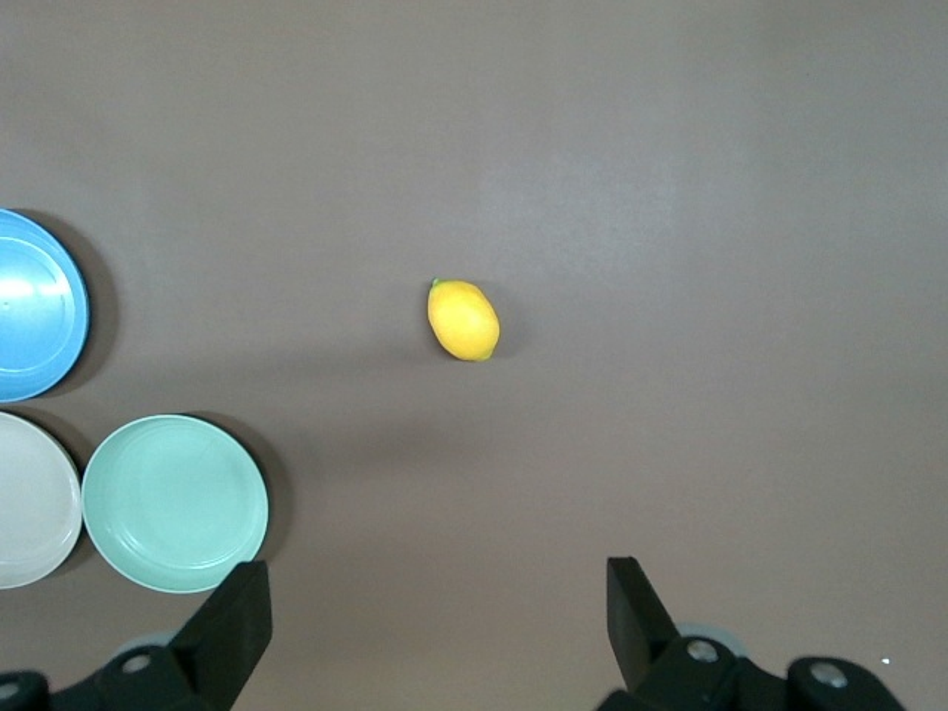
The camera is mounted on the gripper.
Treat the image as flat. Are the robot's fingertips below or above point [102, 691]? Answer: The robot's fingertips appear above point [102, 691] in the image.
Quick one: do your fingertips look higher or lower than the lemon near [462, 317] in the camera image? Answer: In the camera image, the fingertips appear lower than the lemon near [462, 317].
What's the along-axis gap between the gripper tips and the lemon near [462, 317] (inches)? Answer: Still 15.2in.
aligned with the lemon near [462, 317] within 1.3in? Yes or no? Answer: No.
